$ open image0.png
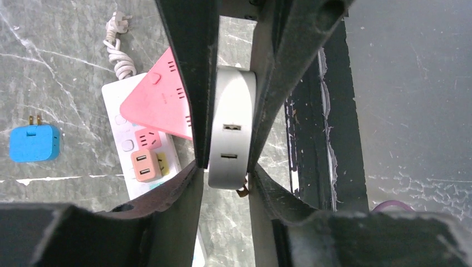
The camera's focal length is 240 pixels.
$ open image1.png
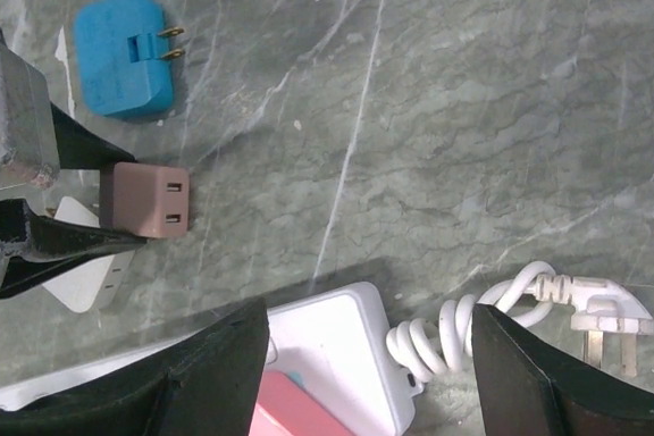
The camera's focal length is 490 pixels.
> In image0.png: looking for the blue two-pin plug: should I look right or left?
Left.
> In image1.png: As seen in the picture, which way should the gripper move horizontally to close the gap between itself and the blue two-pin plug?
Left.
